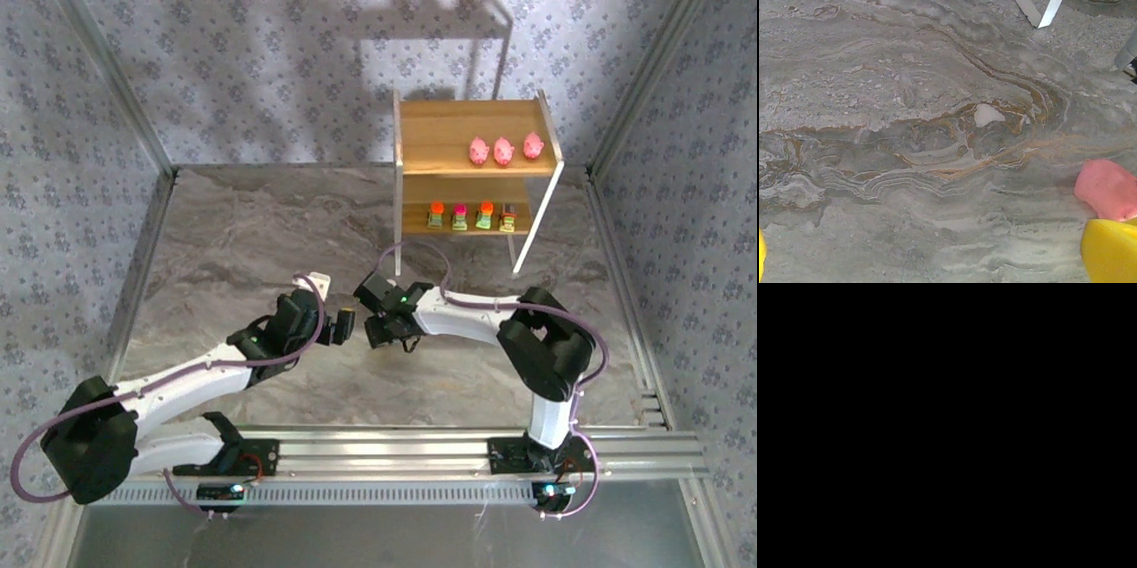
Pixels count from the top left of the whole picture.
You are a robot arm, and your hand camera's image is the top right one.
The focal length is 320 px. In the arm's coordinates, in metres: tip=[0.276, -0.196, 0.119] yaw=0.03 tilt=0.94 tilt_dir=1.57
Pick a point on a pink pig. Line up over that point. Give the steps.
Pink pig: pixel (1114, 188)
Where the gripper would land: (913, 265)
Offset right in the image ≈ 0.116 m
Offset up in the image ≈ 0.040 m
Image right, in the arm's axes = (cos(yaw), sin(yaw)) = (cos(0.03), sin(0.03)) = (1.000, 0.030)
Image up, in the arm's axes = (-sin(yaw), cos(yaw)) = (-0.030, 1.000)
Move = offset right * image right + offset up * image up = 0.116 * (1.000, 0.030) + 0.040 * (-0.030, 1.000) = (0.115, 0.043) m
Goal = tip + move = (0.276, -0.196) + (0.115, 0.043) = (0.391, -0.153) m
Length of the move = sqrt(0.115^2 + 0.043^2) = 0.123 m
Lined up already (within 0.02 m)? 0.123 >= 0.02, so no
